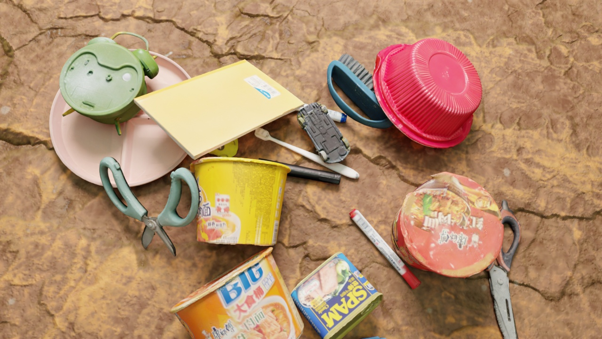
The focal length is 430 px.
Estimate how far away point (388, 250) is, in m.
0.639
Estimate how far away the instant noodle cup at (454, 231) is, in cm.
61.2
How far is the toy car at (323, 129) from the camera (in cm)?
67.5
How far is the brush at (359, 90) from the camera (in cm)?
69.3
